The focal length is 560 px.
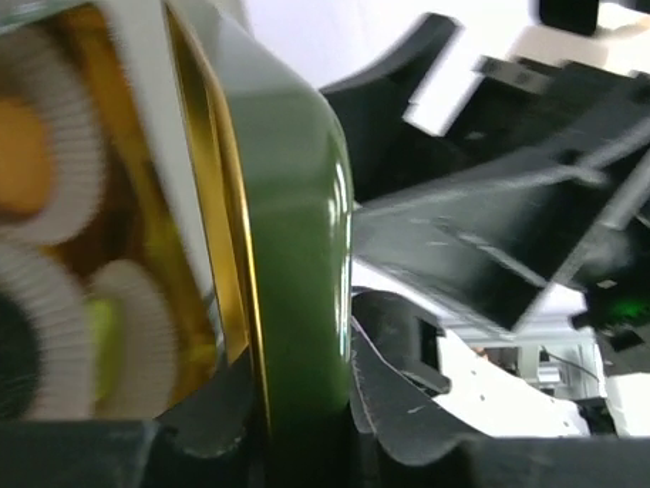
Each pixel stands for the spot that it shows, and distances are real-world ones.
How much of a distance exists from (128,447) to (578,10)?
26.4cm

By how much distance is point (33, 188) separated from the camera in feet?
0.646

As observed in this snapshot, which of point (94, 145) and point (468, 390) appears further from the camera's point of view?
point (468, 390)

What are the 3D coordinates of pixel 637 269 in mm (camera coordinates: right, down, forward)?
(168, 14, 302)

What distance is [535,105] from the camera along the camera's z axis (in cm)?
23.1

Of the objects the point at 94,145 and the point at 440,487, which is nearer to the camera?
the point at 440,487

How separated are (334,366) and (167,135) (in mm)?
303

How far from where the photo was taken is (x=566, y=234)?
0.635 feet

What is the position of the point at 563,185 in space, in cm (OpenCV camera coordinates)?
(8.1, -2.0, 19.0)

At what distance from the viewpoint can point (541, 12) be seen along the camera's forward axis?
254 millimetres

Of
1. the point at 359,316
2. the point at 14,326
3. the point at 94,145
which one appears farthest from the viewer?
the point at 359,316

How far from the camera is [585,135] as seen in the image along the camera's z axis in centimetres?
18.6

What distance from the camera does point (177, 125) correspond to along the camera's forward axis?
1.206 ft

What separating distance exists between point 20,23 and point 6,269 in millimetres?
79

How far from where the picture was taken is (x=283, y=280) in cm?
7.3

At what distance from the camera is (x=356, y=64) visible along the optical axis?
0.593 metres

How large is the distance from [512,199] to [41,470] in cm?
17.6

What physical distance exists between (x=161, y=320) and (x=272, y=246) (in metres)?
0.208

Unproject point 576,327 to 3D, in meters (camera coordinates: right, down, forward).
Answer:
(0.145, 0.049, 0.323)

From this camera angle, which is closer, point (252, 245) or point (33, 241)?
point (252, 245)

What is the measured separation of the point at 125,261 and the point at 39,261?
0.048 meters

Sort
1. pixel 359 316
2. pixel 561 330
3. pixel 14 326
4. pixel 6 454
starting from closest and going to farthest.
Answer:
pixel 6 454 → pixel 14 326 → pixel 359 316 → pixel 561 330

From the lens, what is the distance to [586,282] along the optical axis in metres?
0.300
